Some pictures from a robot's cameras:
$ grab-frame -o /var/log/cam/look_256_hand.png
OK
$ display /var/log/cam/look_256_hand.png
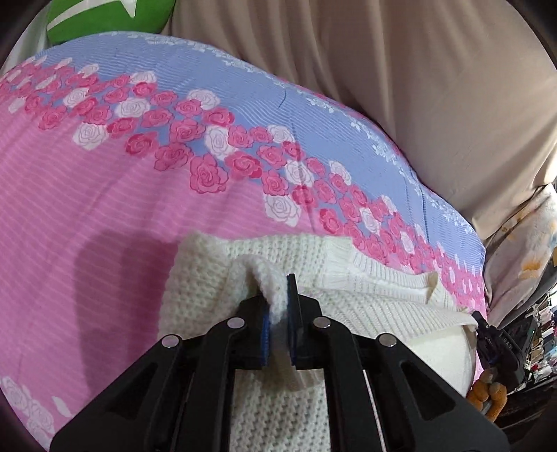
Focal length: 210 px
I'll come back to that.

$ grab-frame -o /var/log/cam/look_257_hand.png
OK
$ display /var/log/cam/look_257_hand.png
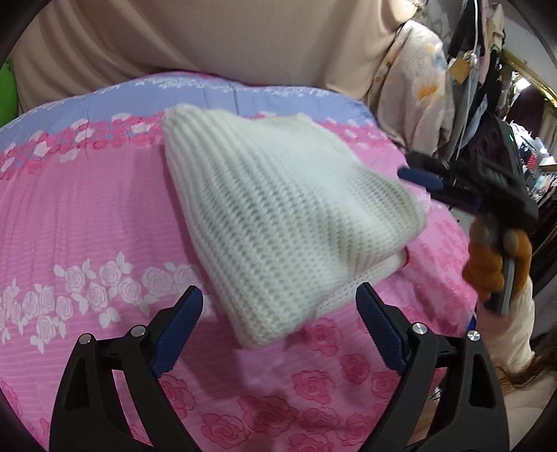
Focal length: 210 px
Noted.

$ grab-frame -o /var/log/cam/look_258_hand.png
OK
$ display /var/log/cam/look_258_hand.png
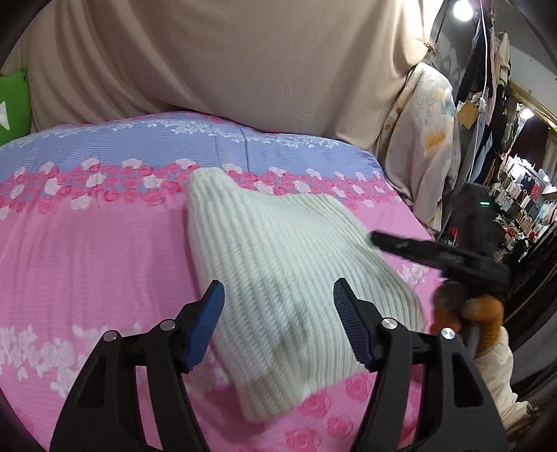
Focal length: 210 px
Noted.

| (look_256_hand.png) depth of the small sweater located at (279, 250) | 14 cm |
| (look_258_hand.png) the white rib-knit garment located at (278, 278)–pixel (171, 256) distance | 14 cm |
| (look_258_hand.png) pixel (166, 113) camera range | 47 cm |
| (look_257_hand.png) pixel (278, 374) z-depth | 13 cm |
